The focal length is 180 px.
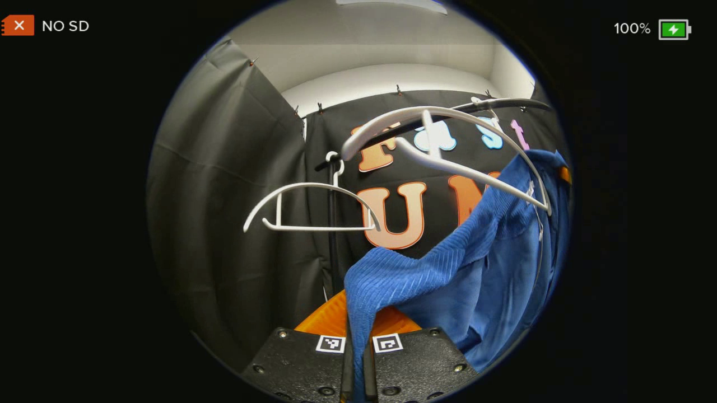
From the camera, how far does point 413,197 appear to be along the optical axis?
0.809m

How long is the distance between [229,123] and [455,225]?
41.90 inches

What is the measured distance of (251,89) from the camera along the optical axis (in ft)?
1.630

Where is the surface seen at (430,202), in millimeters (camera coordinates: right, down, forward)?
(340, -4, 802)

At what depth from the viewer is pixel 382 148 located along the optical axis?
0.865 metres

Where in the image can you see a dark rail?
(504, 103)

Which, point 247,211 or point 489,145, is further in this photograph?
point 489,145

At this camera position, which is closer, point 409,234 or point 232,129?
point 232,129

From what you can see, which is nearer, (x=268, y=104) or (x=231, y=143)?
(x=231, y=143)

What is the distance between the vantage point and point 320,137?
36.52 inches

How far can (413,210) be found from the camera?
31.53 inches

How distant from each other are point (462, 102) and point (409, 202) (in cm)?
86.1

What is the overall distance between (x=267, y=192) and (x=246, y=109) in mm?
399

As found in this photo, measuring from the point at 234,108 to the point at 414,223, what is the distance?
933mm

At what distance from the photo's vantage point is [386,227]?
820 millimetres

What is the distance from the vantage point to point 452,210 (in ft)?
2.572

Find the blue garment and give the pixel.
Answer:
[476,263]

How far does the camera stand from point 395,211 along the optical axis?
0.821m

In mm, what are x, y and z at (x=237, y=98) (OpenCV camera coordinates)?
(-455, -445, 434)
